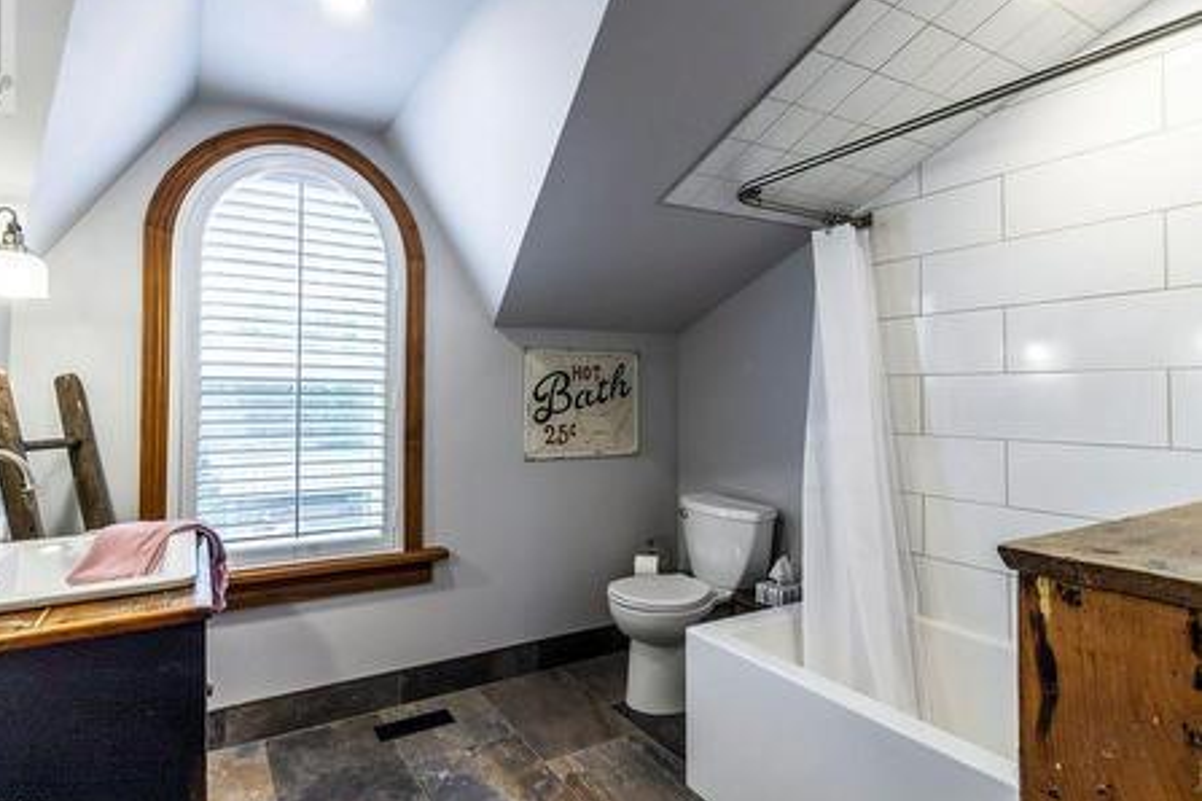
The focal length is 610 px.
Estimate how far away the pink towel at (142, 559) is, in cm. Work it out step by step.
Edge pixels: (69, 574), (226, 604)
Real size ≈ 38.3 cm
Size in the image = √((226 - 69)² + (604 - 574)²) = 160 px
Distance from the camera = focal length × real size / size in the image = 610 × 38.3 / 160 = 146.0 cm
